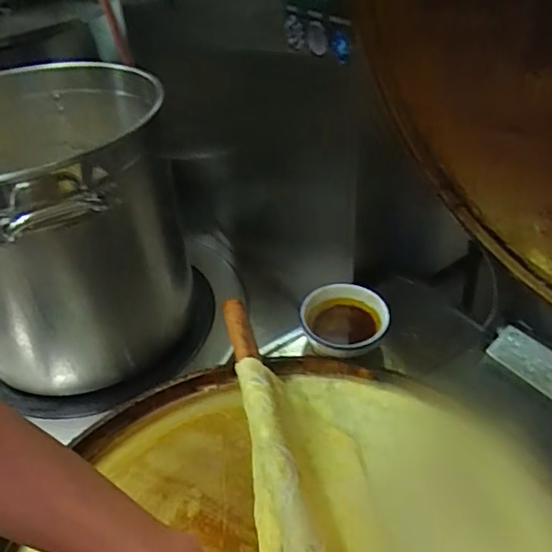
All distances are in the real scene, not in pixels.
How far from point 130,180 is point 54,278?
7.05 inches

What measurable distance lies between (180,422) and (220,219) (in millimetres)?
771

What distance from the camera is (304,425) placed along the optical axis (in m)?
0.537

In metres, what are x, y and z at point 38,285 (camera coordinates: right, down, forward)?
(-0.335, 0.014, 0.728)

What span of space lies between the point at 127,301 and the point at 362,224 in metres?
0.563

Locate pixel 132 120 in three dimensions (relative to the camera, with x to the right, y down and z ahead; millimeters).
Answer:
(-222, -242, 810)

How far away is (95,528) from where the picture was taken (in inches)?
12.76

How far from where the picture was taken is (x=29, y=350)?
0.748m

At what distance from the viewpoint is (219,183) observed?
117.8cm

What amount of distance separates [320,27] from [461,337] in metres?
0.421

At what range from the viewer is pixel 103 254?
2.552ft

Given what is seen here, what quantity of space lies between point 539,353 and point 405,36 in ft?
1.144

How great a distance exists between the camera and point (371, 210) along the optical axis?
1.102 meters

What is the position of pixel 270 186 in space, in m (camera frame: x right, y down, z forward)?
(-0.012, -0.195, 1.142)

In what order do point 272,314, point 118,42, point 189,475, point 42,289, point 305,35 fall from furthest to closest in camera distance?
point 118,42, point 272,314, point 42,289, point 305,35, point 189,475

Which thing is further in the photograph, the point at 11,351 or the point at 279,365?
the point at 11,351

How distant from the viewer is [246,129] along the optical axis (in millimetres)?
1009

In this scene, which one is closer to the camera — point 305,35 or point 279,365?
point 279,365

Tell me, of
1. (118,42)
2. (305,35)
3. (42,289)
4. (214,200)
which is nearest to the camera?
(305,35)

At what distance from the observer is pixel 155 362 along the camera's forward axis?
2.850 feet

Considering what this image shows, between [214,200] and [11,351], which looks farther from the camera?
[214,200]

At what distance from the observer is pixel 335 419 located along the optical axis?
543 mm

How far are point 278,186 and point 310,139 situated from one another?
0.701 ft
